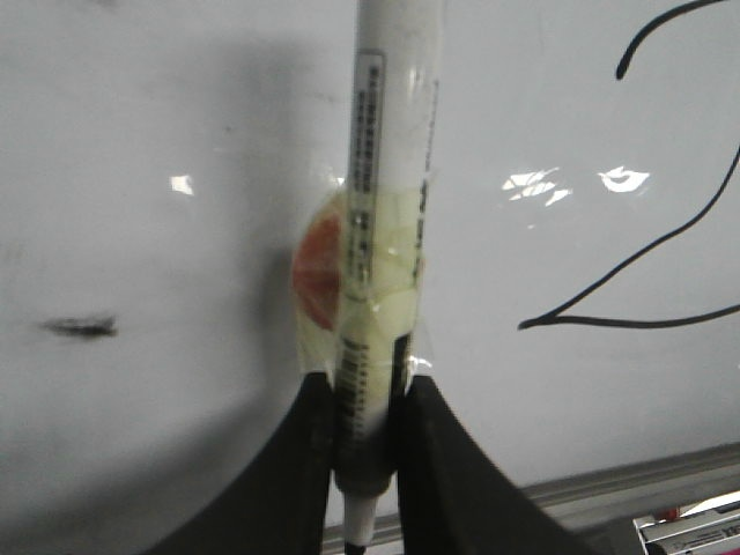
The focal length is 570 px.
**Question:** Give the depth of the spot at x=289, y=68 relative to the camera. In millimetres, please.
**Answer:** Somewhere near 133 millimetres.

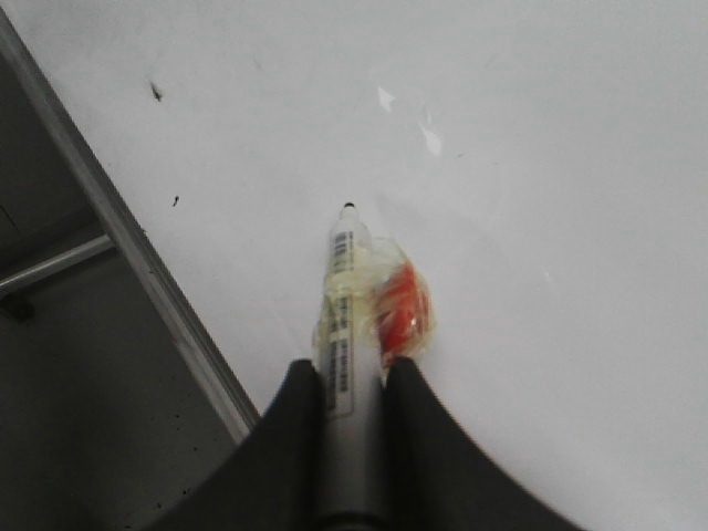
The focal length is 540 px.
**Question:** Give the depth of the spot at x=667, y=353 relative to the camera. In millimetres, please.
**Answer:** Somewhere near 163 millimetres.

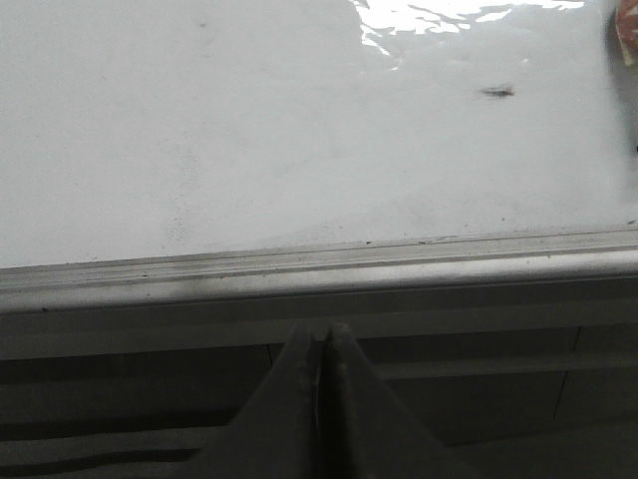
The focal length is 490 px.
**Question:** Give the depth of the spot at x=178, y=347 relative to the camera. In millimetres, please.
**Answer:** Somewhere near 241 millimetres.

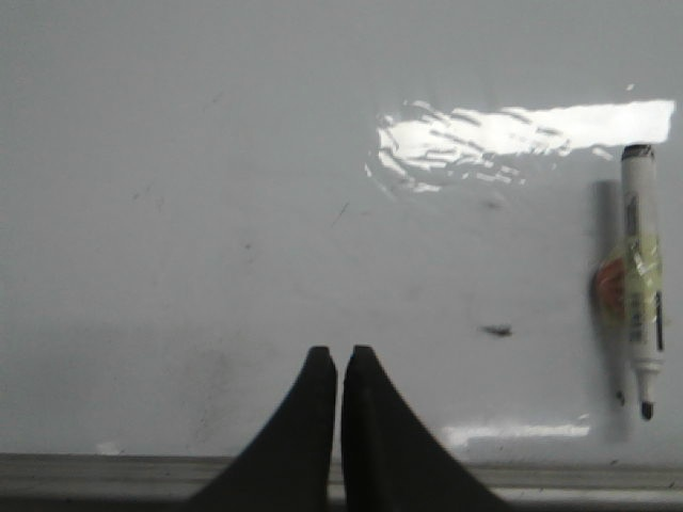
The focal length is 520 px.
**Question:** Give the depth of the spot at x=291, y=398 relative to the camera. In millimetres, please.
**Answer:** Somewhere near 88 millimetres.

